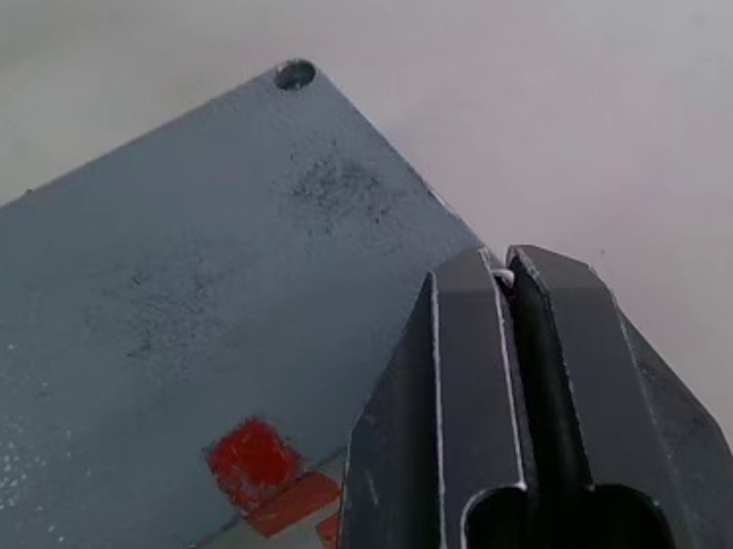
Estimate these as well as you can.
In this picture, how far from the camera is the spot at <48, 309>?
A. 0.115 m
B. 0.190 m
A
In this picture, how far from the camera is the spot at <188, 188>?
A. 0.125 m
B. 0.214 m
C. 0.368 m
A
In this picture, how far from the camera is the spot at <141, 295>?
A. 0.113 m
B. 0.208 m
A
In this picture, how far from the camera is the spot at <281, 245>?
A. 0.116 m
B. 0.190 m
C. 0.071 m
A
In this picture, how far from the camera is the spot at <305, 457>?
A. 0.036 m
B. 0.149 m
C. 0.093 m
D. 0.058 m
C
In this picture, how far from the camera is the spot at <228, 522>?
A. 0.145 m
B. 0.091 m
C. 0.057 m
B
